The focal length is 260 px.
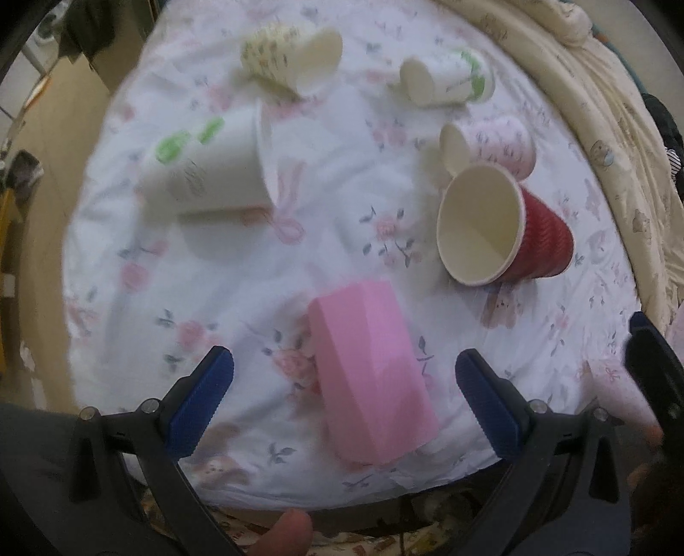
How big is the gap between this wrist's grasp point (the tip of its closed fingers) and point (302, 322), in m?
0.047

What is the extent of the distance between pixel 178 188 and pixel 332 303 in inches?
4.29

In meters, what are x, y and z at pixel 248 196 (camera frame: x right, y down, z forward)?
(-0.053, -0.043, 0.135)

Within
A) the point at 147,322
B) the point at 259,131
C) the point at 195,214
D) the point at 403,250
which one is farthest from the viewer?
the point at 403,250

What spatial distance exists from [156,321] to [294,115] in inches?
7.39

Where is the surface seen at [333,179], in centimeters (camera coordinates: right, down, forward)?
(-0.8, -7.0, 18.8)

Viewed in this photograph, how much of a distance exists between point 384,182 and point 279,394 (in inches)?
6.82

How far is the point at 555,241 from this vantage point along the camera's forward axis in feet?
0.491

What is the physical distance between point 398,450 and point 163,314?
0.533 ft

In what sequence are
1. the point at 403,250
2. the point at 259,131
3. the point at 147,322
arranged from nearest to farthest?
the point at 259,131 → the point at 147,322 → the point at 403,250

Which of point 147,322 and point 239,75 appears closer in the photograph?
point 147,322

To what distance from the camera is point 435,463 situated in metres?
0.163

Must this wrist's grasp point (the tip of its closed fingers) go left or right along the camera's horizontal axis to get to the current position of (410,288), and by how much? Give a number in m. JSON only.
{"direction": "right", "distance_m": 0.049}

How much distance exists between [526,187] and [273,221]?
0.887ft

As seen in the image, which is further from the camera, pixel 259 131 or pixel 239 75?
pixel 239 75

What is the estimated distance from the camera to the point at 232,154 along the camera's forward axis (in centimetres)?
11.5

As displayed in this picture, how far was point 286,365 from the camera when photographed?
161mm

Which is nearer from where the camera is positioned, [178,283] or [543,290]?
[178,283]

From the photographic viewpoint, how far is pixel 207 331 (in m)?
0.148

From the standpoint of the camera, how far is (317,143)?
0.188 m

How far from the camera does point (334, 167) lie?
0.619 feet

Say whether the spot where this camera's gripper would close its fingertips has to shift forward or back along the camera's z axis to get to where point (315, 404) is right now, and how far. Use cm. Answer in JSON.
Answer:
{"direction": "forward", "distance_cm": 2.7}

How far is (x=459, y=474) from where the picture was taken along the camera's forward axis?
17.4 cm

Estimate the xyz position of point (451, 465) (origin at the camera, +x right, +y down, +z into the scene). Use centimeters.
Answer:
(9.3, 16.5, 16.9)

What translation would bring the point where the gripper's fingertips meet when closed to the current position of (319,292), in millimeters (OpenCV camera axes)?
(-16, -23, 44)

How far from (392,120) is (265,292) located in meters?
0.183

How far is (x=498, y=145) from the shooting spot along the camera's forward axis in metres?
0.164
